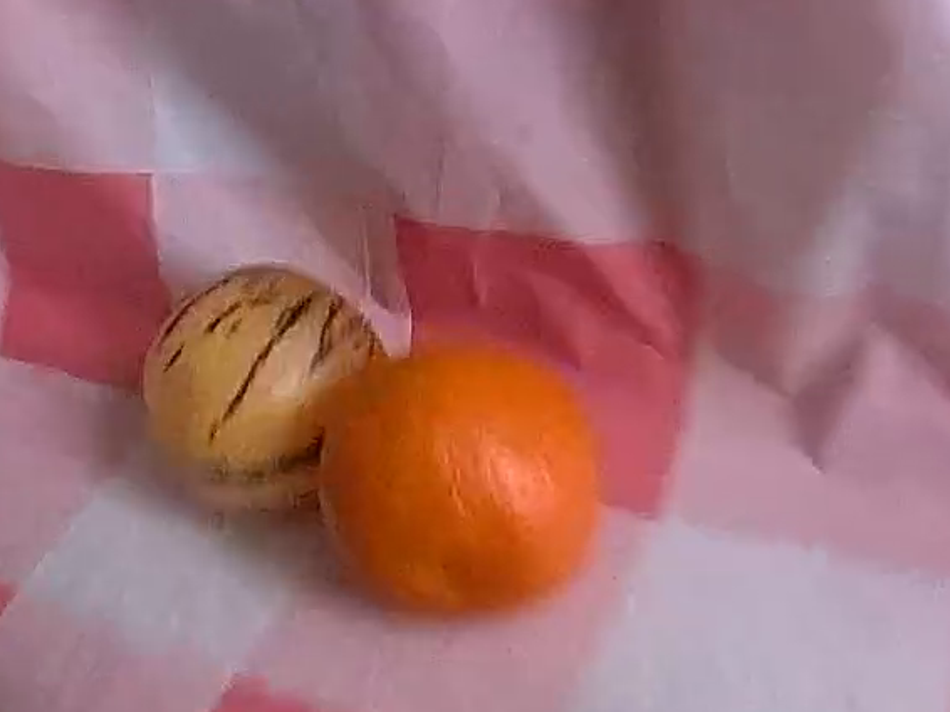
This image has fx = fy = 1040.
Trading the positions of the yellow fruit seen at (249,366) and the orange seen at (464,457), which of them, the orange seen at (464,457) or the yellow fruit seen at (249,366), moves to the left?
[a] the orange
[b] the yellow fruit
-> a
When the orange seen at (464,457) is pulled away from the yellow fruit seen at (249,366), which side of the orange seen at (464,457) goes first, right or left?
[a] right
[b] left
-> a
